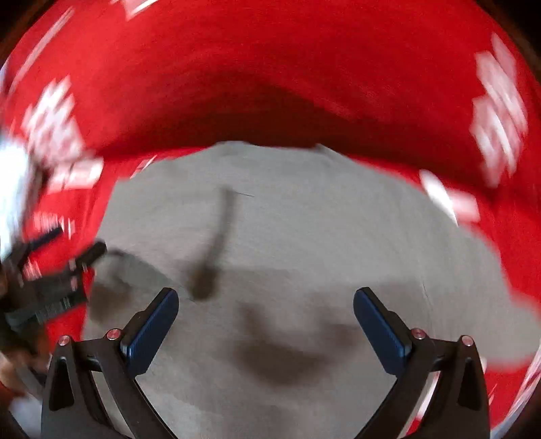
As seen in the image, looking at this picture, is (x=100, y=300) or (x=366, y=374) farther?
(x=100, y=300)

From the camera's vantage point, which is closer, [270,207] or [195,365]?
[195,365]

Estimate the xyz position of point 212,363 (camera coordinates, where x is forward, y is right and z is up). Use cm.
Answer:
(15.4, -4.8, -12.1)

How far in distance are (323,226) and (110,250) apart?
263 millimetres

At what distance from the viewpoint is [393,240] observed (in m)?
0.182

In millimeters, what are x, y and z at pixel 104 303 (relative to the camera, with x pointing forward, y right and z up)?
(189, -200, -92)

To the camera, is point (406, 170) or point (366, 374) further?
point (406, 170)

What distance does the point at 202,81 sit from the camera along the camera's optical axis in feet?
0.604

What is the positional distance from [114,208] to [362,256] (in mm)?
330

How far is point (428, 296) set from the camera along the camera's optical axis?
0.492 ft

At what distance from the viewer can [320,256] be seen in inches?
7.35

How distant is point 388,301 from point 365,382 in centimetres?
7.8

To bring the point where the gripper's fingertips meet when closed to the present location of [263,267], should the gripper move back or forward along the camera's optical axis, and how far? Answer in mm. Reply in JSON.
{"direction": "forward", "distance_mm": 60}

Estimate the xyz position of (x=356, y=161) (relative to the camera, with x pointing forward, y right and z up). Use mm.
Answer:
(241, 117, 88)

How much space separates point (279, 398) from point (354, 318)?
97mm

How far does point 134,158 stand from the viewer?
32.4cm

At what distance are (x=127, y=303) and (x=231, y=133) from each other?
0.816 feet

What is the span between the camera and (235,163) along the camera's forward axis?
25.5 cm

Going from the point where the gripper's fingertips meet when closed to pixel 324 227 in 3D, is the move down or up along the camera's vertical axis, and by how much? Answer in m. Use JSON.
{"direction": "up", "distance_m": 0.039}

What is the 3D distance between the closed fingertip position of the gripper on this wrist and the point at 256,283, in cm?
5.6

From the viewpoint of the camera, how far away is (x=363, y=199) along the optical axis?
20.8 centimetres

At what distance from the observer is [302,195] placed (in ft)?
0.723

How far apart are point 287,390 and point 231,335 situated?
71 mm

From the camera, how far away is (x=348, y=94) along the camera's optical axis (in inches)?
6.58

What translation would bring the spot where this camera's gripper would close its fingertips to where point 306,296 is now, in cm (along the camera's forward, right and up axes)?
(4.3, 3.5, -2.2)
